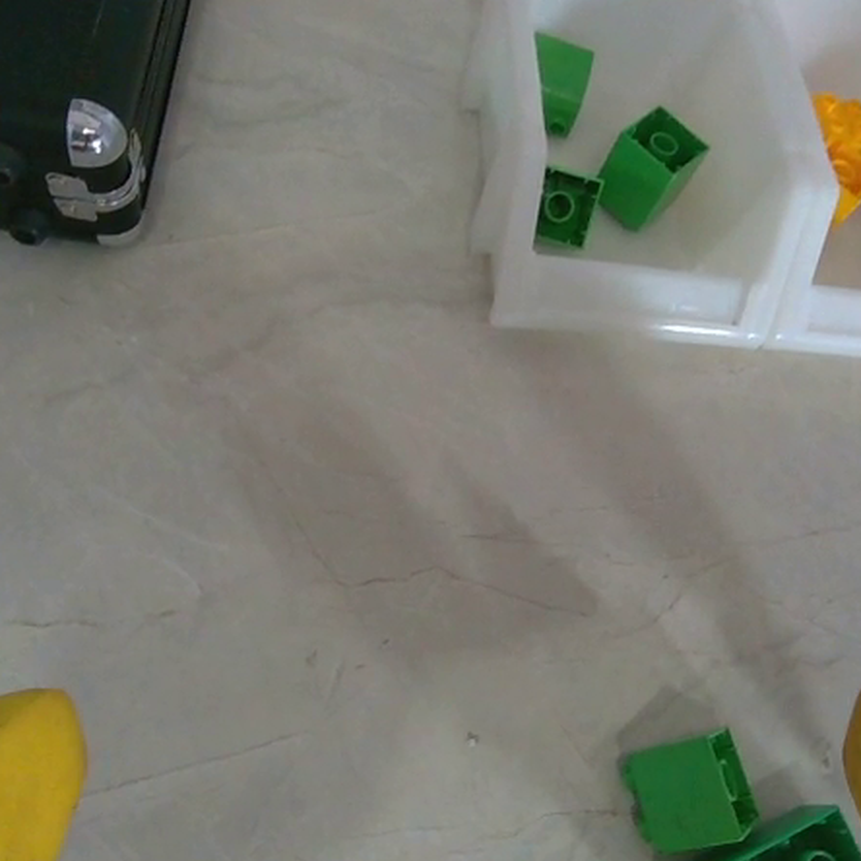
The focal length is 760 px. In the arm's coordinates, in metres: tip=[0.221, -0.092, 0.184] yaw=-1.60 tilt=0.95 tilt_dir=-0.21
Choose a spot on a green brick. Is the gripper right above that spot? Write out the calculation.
Green brick: pixel (689, 784)
Where the gripper would land: (326, 794)
Offset right in the picture ≈ 0.114 m
Offset up in the picture ≈ 0.001 m
Picture right, in the arm's axes = (cos(yaw), sin(yaw)) = (cos(-1.60), sin(-1.60)) = (-0.029, -1.000)
Picture up, in the arm's axes = (-sin(yaw), cos(yaw)) = (1.000, -0.029)
Move = offset right × picture right + offset up × picture up = 0.114 × (-0.029, -1.000) + 0.001 × (1.000, -0.029) = (-0.002, -0.114) m
New position = tip + move = (0.221, -0.092) + (-0.002, -0.114) = (0.219, -0.206) m
Distance to move = √((-0.002)² + (-0.114)²) = 0.114 m
Lined up (within 0.02 m)? 0.114 ≥ 0.02, so no
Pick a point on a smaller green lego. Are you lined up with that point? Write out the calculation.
Smaller green lego: pixel (565, 63)
Where the gripper would land: (326, 794)
Offset right in the picture ≈ 0.089 m
Offset up in the picture ≈ 0.321 m
Picture right, in the arm's axes = (cos(yaw), sin(yaw)) = (cos(-1.60), sin(-1.60)) = (-0.029, -1.000)
Picture up, in the arm's axes = (-sin(yaw), cos(yaw)) = (1.000, -0.029)
Move = offset right × picture right + offset up × picture up = 0.089 × (-0.029, -1.000) + 0.321 × (1.000, -0.029) = (0.318, -0.098) m
New position = tip + move = (0.221, -0.092) + (0.318, -0.098) = (0.539, -0.190) m
Distance to move = √(0.318² + (-0.098)²) = 0.333 m
Lined up (within 0.02 m)? 0.333 ≥ 0.02, so no
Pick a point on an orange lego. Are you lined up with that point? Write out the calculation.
Orange lego: pixel (852, 144)
Where the gripper would land: (326, 794)
Offset right in the picture ≈ 0.235 m
Offset up in the picture ≈ 0.293 m
Picture right, in the arm's axes = (cos(yaw), sin(yaw)) = (cos(-1.60), sin(-1.60)) = (-0.029, -1.000)
Picture up, in the arm's axes = (-sin(yaw), cos(yaw)) = (1.000, -0.029)
Move = offset right × picture right + offset up × picture up = 0.235 × (-0.029, -1.000) + 0.293 × (1.000, -0.029) = (0.286, -0.243) m
New position = tip + move = (0.221, -0.092) + (0.286, -0.243) = (0.507, -0.335) m
Distance to move = √(0.286² + (-0.243)²) = 0.375 m
Lined up (within 0.02 m)? 0.375 ≥ 0.02, so no
